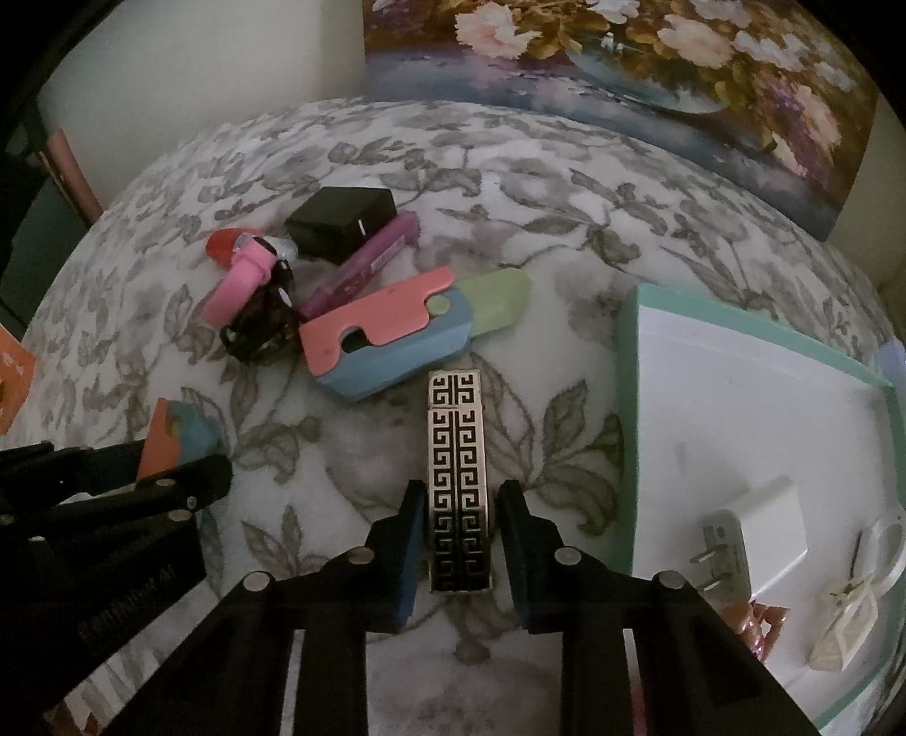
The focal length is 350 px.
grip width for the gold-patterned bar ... 1.9 centimeters.
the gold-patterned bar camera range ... 11.2 centimeters.
